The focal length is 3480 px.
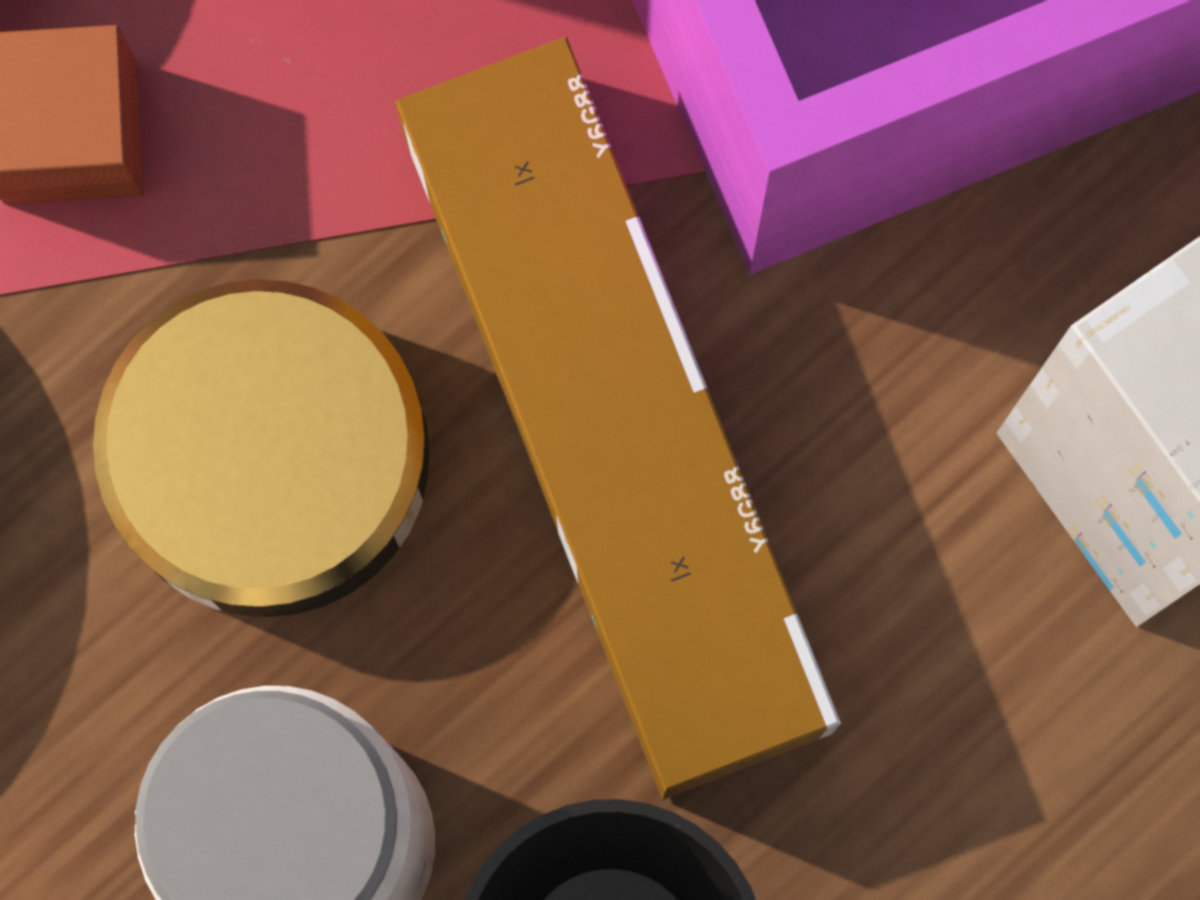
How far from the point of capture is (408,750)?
0.912 metres

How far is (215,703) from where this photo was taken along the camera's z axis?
30.58 inches

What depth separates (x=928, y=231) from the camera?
0.932 meters

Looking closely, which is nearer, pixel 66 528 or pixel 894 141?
pixel 894 141

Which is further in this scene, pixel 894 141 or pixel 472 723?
pixel 472 723

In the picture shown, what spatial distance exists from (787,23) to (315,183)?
0.134 meters

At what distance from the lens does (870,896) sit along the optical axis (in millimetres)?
905

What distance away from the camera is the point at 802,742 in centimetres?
89.3

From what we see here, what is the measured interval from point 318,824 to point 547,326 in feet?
0.560

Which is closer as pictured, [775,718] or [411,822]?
[411,822]

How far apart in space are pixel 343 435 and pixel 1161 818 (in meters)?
0.235

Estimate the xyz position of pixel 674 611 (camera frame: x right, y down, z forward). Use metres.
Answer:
(0.019, 0.041, 0.877)

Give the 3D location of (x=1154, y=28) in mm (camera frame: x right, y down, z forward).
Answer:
(133, -101, 833)

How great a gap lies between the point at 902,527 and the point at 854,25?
5.38 inches

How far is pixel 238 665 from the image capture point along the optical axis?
0.915 m

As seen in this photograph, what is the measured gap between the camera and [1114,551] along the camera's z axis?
880 mm

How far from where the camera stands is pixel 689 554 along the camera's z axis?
0.879 metres
